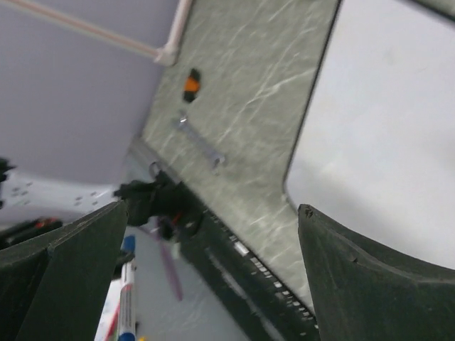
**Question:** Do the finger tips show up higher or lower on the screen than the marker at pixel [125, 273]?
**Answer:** Higher.

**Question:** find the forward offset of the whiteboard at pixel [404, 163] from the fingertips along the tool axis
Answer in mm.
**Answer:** 85 millimetres.

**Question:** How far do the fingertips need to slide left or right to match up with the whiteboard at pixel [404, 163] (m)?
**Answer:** 0.155 metres right.

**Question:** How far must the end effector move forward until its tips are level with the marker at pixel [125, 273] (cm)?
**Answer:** 1.2 centimetres.

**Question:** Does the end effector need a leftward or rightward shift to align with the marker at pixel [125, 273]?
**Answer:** Left.

